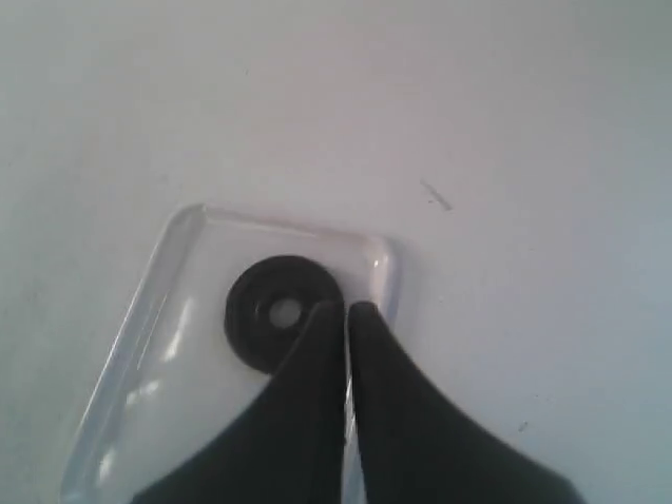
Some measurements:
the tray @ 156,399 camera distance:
388mm
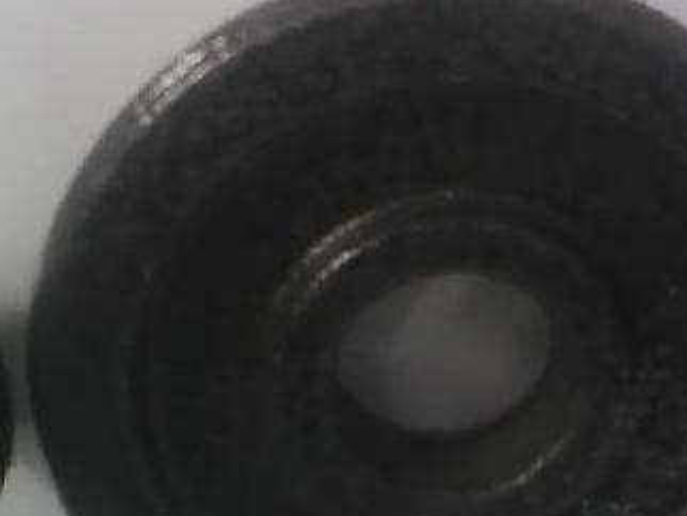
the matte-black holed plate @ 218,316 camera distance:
104mm
